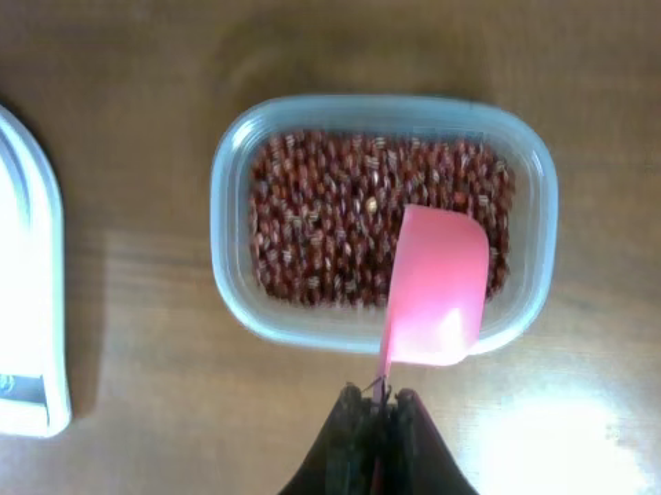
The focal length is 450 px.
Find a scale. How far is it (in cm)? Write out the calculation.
Pixel: (10, 398)
Edges: (11, 116), (11, 432)
Apparent size = 432 - 116 = 316 px
True size ≈ 20.8 cm
Distance from the camera = focal length × true size / apparent size = 450 × 20.8 / 316 = 29.6 cm
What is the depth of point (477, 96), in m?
0.270
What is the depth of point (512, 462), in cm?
29.7
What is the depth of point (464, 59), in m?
0.268
